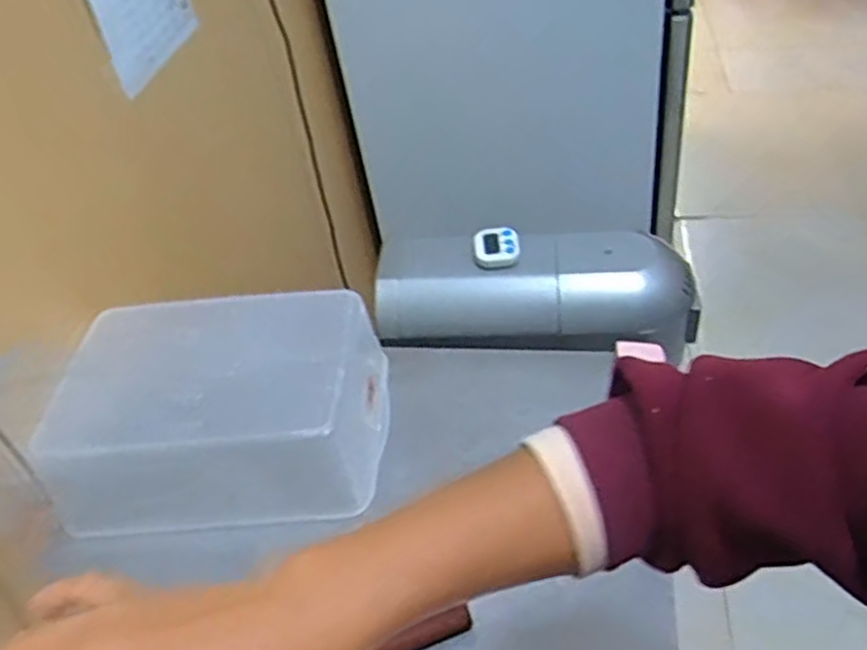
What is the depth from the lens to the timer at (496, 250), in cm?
104.9
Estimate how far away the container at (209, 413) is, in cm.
74.4
